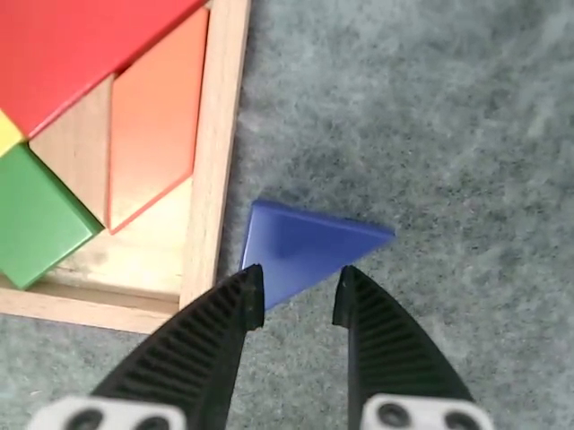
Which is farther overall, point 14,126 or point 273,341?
point 273,341

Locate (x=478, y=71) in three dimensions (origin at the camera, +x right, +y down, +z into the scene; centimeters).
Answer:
(5.6, -4.4, 12.5)

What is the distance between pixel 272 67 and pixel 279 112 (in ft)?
0.044

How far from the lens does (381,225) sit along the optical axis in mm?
139

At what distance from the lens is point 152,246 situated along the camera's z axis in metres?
0.139

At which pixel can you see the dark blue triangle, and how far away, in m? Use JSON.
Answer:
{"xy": [305, 243], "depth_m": 0.134}

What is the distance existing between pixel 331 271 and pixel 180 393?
0.070m

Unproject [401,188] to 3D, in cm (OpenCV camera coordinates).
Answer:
(3.5, -0.9, 13.6)

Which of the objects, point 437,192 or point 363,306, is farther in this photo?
point 437,192

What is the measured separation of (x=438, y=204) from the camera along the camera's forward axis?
0.137 meters

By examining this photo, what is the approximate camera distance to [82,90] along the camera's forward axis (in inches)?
4.66

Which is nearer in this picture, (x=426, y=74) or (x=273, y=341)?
(x=426, y=74)

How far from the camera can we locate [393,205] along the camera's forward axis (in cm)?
13.8

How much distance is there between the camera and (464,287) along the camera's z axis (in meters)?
0.146

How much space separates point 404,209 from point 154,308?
3.67 inches

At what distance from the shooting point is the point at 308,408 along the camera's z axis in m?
0.161

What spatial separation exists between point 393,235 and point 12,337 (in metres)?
0.147

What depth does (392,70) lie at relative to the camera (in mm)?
125
